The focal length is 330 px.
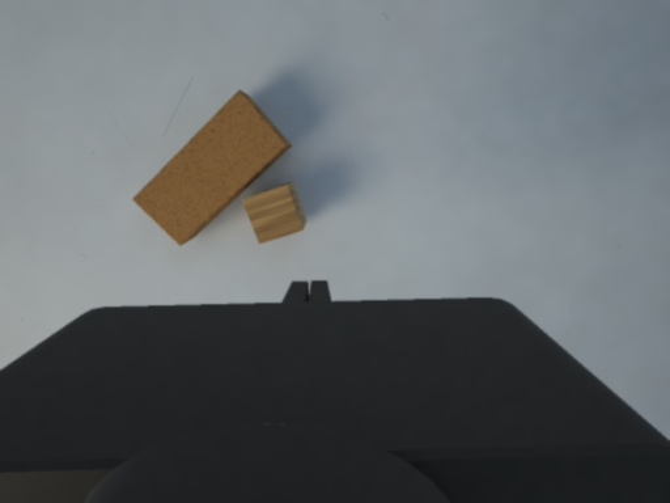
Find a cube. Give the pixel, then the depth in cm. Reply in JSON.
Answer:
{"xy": [275, 212], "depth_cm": 20.1}

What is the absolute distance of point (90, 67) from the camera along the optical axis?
20.6 cm

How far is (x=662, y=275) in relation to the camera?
0.24 meters

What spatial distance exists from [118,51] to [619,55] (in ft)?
1.00

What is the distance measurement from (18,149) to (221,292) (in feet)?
0.53

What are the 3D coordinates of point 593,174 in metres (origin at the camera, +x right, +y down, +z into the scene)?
(0.173, -0.051, 0.222)

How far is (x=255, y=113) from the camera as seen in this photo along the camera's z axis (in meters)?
0.19

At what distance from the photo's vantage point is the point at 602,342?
0.26m

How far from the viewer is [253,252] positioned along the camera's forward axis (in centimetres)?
23.9

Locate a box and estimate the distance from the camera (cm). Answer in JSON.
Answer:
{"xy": [212, 169], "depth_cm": 20.0}

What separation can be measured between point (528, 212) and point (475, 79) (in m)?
0.10

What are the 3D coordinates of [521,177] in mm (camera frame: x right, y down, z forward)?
(125, -50, 223)

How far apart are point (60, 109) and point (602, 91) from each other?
1.128ft

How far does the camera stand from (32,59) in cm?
20.5

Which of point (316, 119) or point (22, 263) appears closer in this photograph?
point (316, 119)

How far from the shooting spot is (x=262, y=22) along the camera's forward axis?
0.20m

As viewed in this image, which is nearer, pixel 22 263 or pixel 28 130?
pixel 28 130

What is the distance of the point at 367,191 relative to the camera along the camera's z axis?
0.23 metres

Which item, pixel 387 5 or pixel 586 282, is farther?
pixel 586 282
